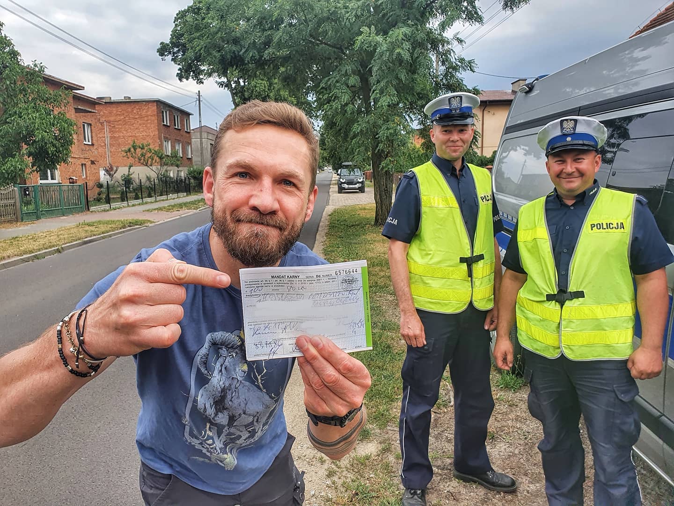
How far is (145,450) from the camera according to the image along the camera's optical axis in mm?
1566

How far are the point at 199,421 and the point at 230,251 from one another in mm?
571

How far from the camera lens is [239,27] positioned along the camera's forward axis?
11.7 m

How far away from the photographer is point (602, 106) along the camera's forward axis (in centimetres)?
279

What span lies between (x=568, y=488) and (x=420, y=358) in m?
0.99

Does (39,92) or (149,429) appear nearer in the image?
(149,429)

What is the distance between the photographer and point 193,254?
5.03 ft

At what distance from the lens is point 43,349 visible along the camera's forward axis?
114 centimetres

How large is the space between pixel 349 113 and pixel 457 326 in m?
8.94

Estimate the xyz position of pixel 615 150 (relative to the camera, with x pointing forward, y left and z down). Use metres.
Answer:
(2.70, -1.61, -0.59)

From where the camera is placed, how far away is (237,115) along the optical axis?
59.5 inches

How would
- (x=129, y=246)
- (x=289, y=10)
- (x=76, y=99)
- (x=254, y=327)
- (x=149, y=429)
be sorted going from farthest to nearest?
(x=76, y=99)
(x=129, y=246)
(x=289, y=10)
(x=149, y=429)
(x=254, y=327)

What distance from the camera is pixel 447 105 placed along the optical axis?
286 centimetres

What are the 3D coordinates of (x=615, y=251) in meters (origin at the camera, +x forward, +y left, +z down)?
(2.15, -1.29, -0.01)

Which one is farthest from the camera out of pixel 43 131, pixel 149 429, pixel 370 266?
pixel 43 131

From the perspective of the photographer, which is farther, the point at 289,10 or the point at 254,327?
the point at 289,10

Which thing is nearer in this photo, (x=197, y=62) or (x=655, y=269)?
(x=655, y=269)

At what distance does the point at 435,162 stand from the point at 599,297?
122 cm

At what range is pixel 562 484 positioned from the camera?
2.43 metres

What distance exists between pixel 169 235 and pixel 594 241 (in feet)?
46.1

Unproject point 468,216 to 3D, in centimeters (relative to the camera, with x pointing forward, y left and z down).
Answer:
(281, -79, -22)

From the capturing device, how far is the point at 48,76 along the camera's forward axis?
25.4 meters

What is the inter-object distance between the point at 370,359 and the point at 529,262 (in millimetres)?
2566
